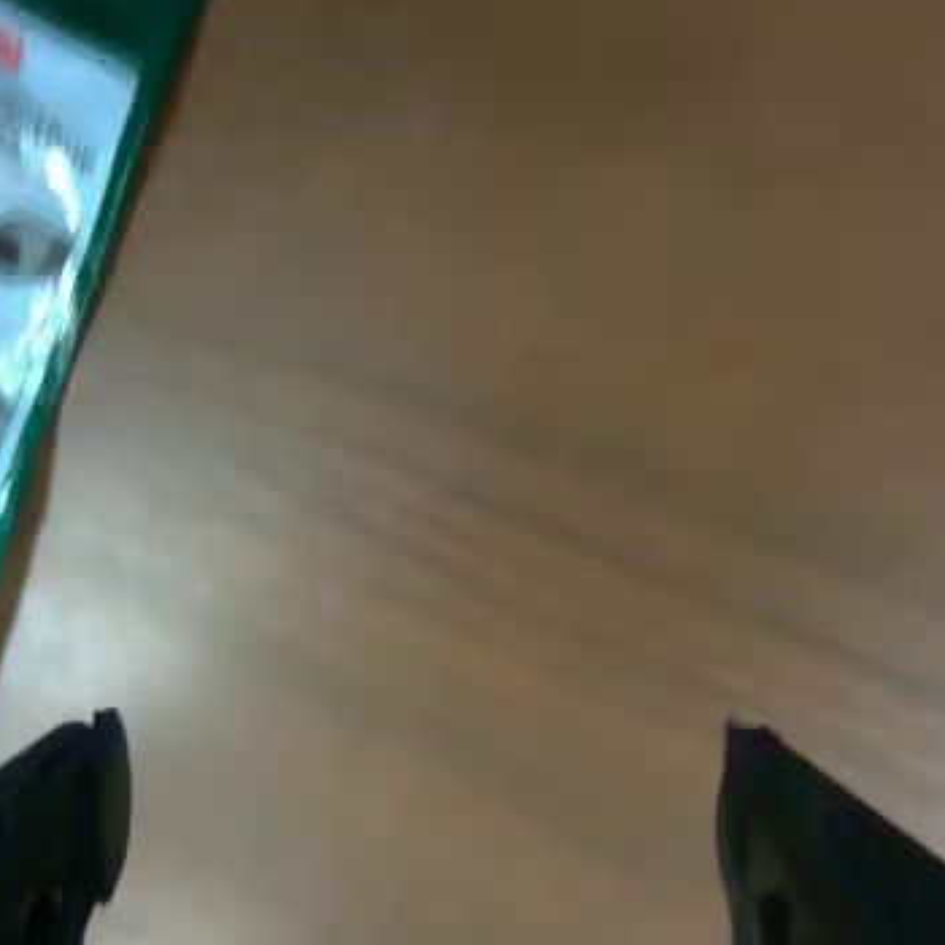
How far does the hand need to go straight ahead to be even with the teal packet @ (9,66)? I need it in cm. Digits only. 21.5
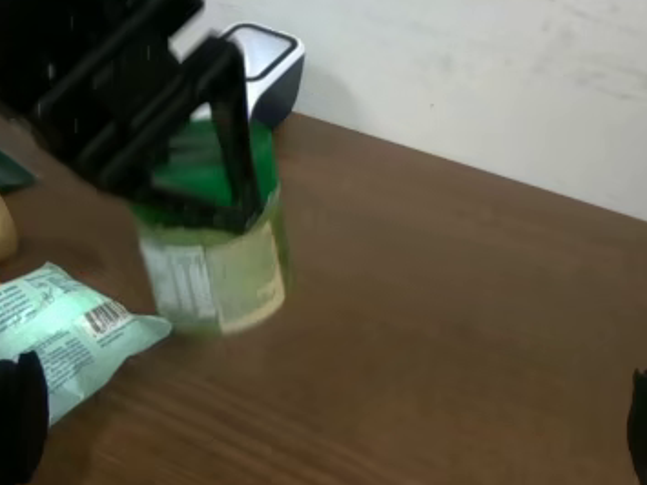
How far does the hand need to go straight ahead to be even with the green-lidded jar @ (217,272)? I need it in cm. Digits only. 13.8
